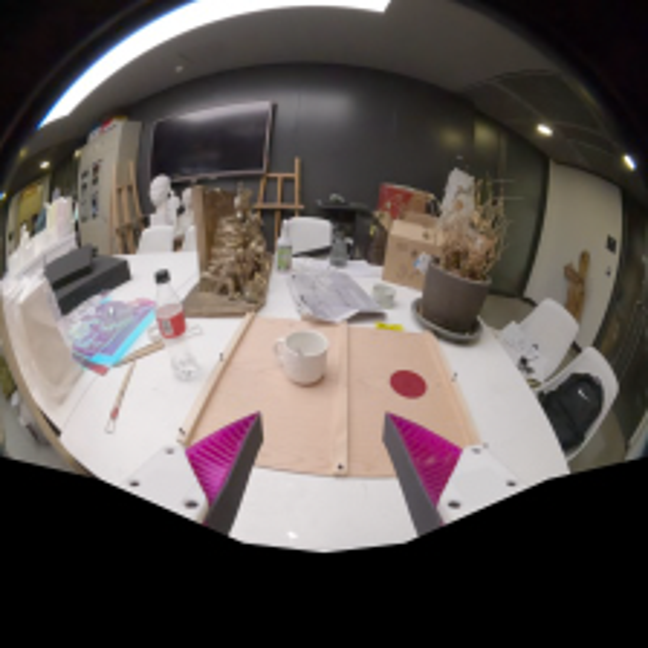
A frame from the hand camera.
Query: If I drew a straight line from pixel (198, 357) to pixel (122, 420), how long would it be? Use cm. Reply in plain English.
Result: As the crow flies, pixel (198, 357) to pixel (122, 420) is 25.7 cm.
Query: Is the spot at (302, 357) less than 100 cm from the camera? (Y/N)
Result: Y.
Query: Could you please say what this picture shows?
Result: A fisheye view of a room shows an open gripper over a cluttered table with a mug on a wooden board, a bottle, papers and a potted dried plant.
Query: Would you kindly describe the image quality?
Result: Low resolution and slightly blurry, with fisheye distortion.
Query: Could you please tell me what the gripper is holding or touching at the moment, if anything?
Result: The gripper isn't holding anything; its jaws are open and empty.
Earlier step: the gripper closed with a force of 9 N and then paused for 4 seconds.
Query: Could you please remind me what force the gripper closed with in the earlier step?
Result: The gripper closed with a force of 9 N.
